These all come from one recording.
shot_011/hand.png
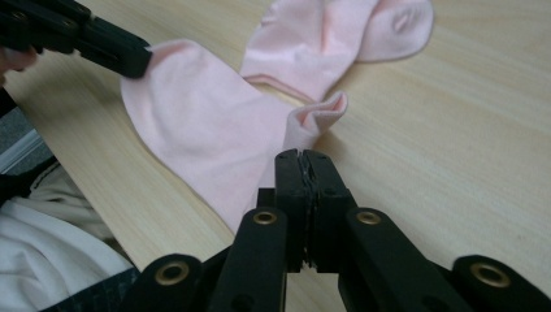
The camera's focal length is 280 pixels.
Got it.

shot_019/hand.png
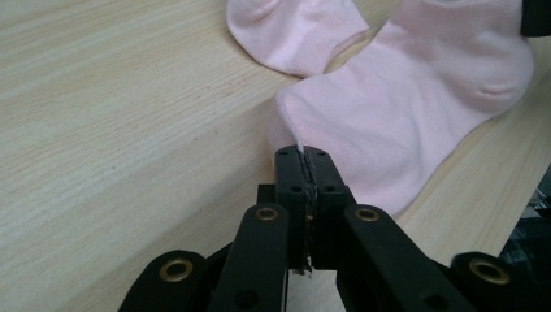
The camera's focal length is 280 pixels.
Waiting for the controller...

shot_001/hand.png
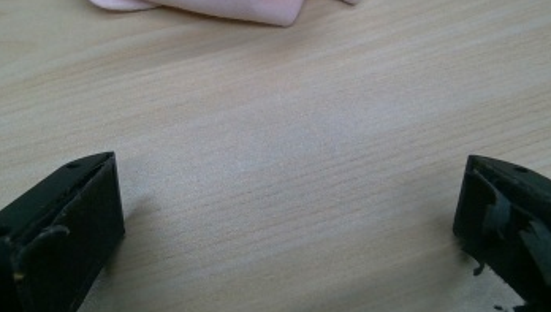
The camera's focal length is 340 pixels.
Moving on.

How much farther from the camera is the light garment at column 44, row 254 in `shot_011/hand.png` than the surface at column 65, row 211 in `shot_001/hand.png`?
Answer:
0.155 metres.
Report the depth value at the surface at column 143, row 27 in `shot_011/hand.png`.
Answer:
0.256 metres.
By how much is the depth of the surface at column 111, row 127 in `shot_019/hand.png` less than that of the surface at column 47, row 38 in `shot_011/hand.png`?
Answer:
0.046 metres.
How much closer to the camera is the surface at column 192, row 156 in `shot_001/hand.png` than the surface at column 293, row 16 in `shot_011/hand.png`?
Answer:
0.082 metres.
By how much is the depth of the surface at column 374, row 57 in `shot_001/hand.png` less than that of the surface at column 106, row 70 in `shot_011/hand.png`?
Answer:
0.111 metres.
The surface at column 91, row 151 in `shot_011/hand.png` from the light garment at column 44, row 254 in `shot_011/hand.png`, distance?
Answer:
0.096 metres.
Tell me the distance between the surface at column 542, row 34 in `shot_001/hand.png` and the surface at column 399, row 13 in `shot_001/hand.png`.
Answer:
0.053 metres.
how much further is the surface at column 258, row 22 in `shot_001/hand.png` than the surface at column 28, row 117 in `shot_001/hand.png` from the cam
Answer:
0.020 metres.
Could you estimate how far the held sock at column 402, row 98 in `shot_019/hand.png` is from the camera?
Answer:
0.160 metres.
